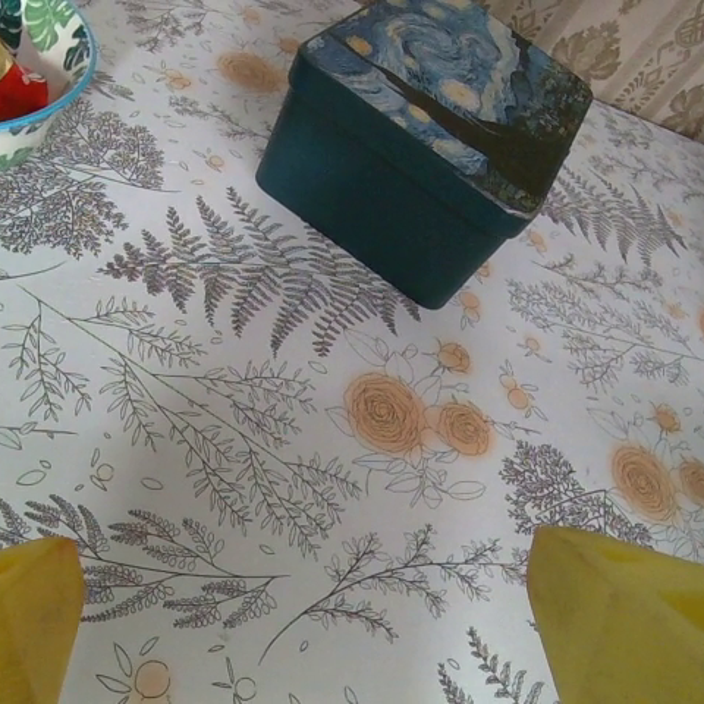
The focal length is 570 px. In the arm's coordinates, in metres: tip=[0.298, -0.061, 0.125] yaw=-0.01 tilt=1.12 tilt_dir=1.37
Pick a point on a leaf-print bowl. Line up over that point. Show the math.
Leaf-print bowl: pixel (49, 35)
Where the gripper would land: (180, 658)
Offset right in the picture: about -0.093 m
Offset up in the picture: about 0.231 m
Picture right, in the arm's axes = (cos(yaw), sin(yaw)) = (cos(-0.01), sin(-0.01)) = (1.000, -0.010)
Picture up, in the arm's axes = (-sin(yaw), cos(yaw)) = (0.010, 1.000)
Move = offset right * picture right + offset up * picture up = -0.093 * (1.000, -0.010) + 0.231 * (0.010, 1.000) = (-0.091, 0.232) m
New position = tip + move = (0.298, -0.061) + (-0.091, 0.232) = (0.207, 0.171) m
Length of the move = sqrt((-0.091)^2 + 0.232^2) = 0.249 m
Lined up to begin with (within 0.02 m)? 0.249 >= 0.02, so no
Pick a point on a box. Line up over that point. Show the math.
Box: pixel (424, 132)
Where the gripper would land: (180, 658)
Offset right in the picture: about 0.070 m
Offset up in the picture: about 0.196 m
Picture right, in the arm's axes = (cos(yaw), sin(yaw)) = (cos(-0.01), sin(-0.01)) = (1.000, -0.010)
Picture up, in the arm's axes = (-sin(yaw), cos(yaw)) = (0.010, 1.000)
Move = offset right * picture right + offset up * picture up = 0.070 * (1.000, -0.010) + 0.196 * (0.010, 1.000) = (0.072, 0.195) m
New position = tip + move = (0.298, -0.061) + (0.072, 0.195) = (0.370, 0.134) m
Length of the move = sqrt(0.072^2 + 0.195^2) = 0.208 m
Lined up to begin with (within 0.02 m)? 0.208 >= 0.02, so no
